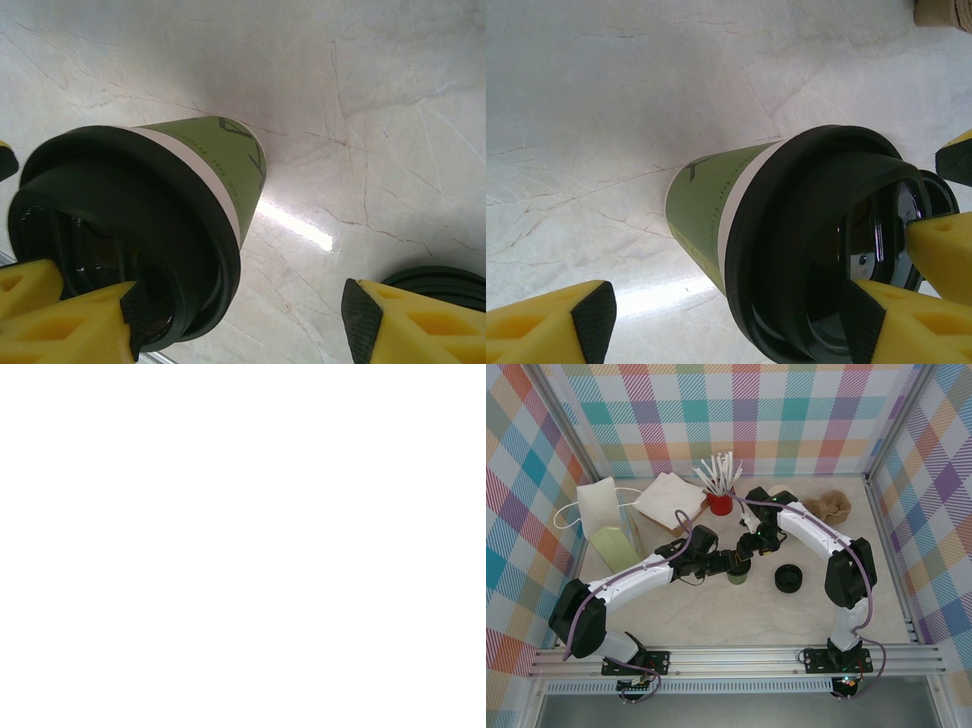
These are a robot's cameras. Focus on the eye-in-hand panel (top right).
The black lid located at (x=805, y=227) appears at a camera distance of 80 mm.
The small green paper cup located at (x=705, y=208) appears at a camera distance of 119 mm.
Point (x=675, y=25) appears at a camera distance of 184 mm.
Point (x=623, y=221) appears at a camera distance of 179 mm.
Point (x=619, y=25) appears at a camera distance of 168 mm.
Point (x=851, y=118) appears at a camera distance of 272 mm.
